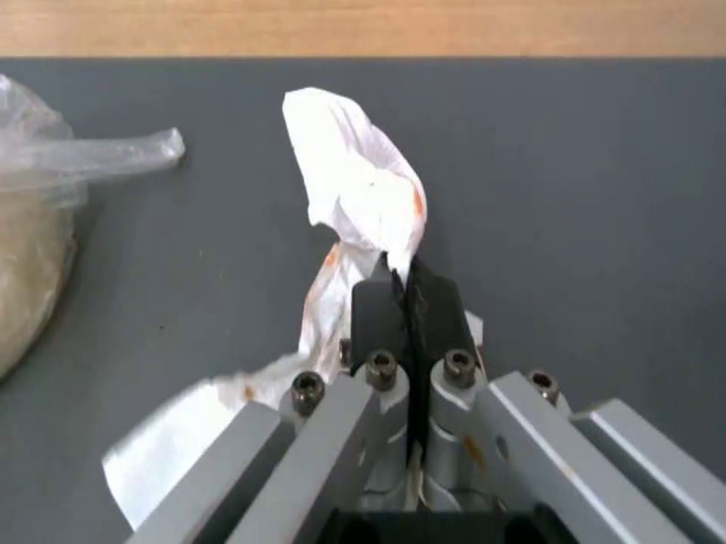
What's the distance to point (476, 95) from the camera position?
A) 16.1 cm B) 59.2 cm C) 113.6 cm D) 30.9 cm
A)
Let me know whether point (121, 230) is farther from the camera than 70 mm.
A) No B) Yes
B)
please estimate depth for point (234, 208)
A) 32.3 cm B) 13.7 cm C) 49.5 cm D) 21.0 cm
B)
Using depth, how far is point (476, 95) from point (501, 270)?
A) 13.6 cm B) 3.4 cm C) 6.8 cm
C)
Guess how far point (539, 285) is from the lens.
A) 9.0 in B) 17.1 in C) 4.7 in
C)
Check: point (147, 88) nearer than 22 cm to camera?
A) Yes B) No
A)
